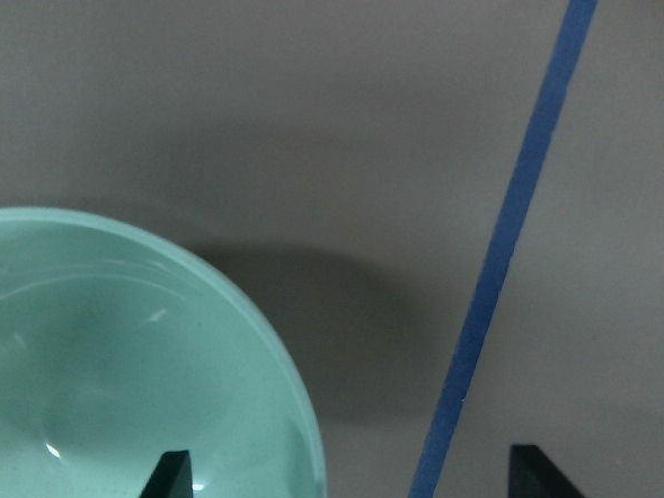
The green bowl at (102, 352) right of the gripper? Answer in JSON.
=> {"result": false}
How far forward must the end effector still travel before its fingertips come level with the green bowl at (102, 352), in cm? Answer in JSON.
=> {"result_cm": 3.5}
